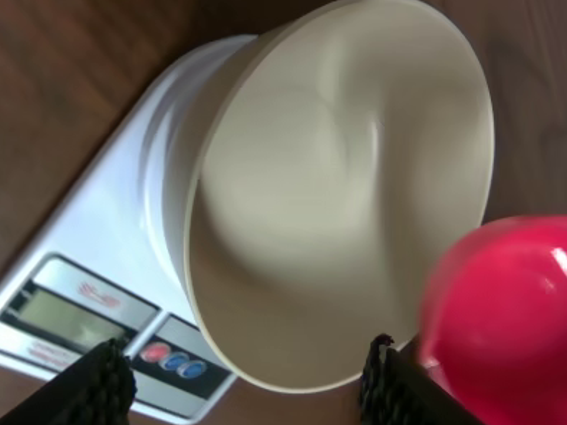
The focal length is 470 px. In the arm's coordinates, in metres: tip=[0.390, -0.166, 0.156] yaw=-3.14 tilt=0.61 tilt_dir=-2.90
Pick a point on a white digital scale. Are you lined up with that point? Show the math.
White digital scale: pixel (89, 292)
Going straight down, the gripper lands at: (66, 195)
Gap right in the picture ≈ 0.005 m
Gap up in the picture ≈ -0.049 m
Picture right, in the arm's axes = (cos(yaw), sin(yaw)) = (cos(-3.14), sin(-3.14)) = (-1.000, -0.002)
Picture up, in the arm's axes = (-sin(yaw), cos(yaw)) = (0.002, -1.000)
Move = gap right × picture right + gap up × picture up = 0.005 × (-1.000, -0.002) + (-0.049) × (0.002, -1.000) = (-0.005, 0.049) m
Target = tip + move = (0.390, -0.166) + (-0.005, 0.049) = (0.385, -0.117) m
Distance to move = √((-0.005)² + 0.049²) = 0.049 m
Lined up (within 0.02 m)? 0.049 ≥ 0.02, so no
